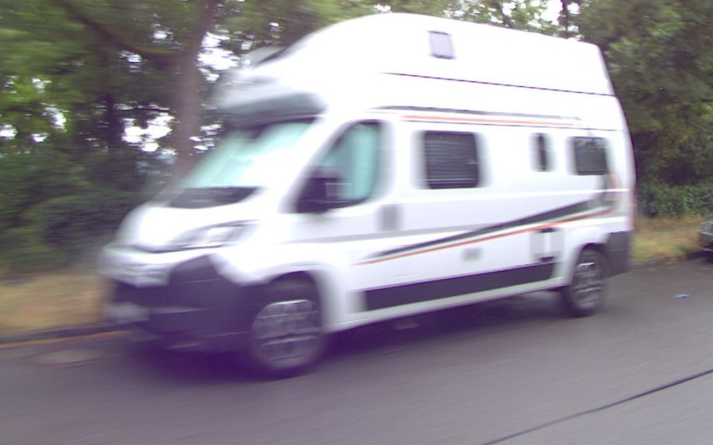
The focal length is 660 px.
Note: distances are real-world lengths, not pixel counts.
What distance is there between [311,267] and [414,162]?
1.49m

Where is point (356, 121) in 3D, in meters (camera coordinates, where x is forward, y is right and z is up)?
(5.53, 0.00, 0.83)

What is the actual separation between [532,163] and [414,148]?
5.82 feet

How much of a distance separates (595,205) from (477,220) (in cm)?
212

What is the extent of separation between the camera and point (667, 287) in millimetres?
9419

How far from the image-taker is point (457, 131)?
6.37 meters

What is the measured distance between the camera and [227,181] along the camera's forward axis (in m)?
5.45

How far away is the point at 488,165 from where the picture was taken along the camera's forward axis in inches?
259

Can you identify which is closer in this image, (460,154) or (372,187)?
(372,187)

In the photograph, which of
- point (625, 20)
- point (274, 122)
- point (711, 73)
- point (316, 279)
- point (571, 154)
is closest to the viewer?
point (316, 279)

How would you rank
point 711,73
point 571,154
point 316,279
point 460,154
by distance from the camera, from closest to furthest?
point 316,279 → point 460,154 → point 571,154 → point 711,73

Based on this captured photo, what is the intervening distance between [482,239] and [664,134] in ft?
68.1

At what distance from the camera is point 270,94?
552 cm

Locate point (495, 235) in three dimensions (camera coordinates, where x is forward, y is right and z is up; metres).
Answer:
(6.66, 1.36, -0.12)

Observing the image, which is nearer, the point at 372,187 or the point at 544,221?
the point at 372,187

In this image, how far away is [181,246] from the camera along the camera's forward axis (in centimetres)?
490

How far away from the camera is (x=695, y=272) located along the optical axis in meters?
10.8

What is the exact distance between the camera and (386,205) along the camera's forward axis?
581 centimetres

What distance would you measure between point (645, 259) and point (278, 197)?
9606 mm

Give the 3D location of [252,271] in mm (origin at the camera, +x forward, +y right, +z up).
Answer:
(4849, -778, -345)

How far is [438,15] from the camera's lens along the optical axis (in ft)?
21.0

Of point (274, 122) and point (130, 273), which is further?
point (274, 122)

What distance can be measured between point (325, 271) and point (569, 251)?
11.3 feet
